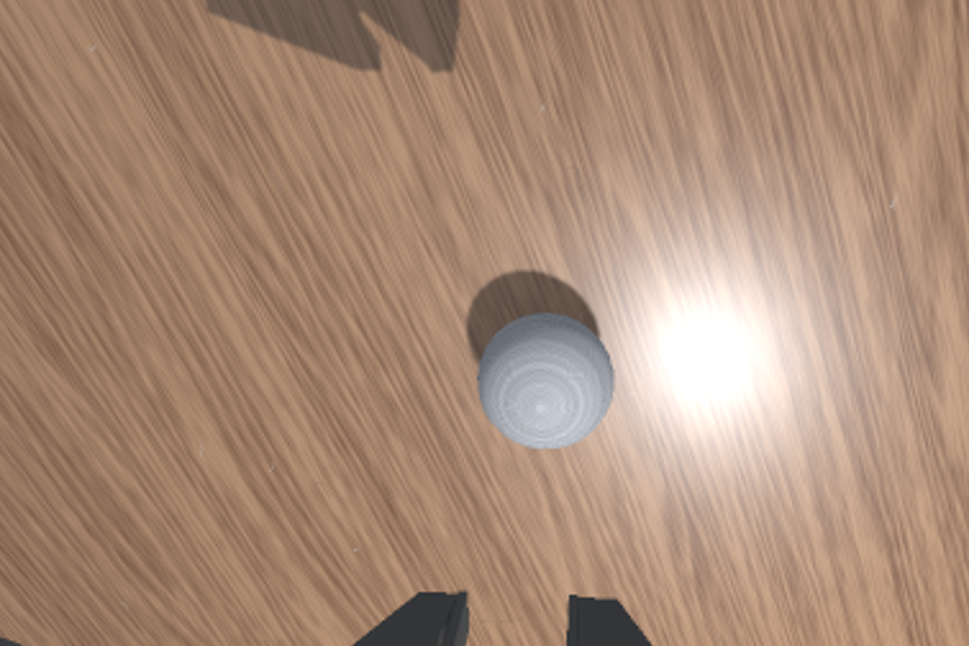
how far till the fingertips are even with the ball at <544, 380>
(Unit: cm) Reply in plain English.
Along where the gripper points, the separation between its tips and the ball at <544, 380> is 17.2 centimeters.

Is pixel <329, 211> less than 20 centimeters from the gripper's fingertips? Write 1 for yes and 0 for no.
0

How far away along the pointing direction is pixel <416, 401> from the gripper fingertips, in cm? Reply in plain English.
The fingertips would come level with pixel <416, 401> after a forward move of 23.7 centimeters.

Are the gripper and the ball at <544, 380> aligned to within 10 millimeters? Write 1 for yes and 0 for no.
0

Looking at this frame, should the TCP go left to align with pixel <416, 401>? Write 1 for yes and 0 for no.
1

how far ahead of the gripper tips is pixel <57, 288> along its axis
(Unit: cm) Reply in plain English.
Along where the gripper points, the separation between its tips and pixel <57, 288> is 24.1 centimeters.

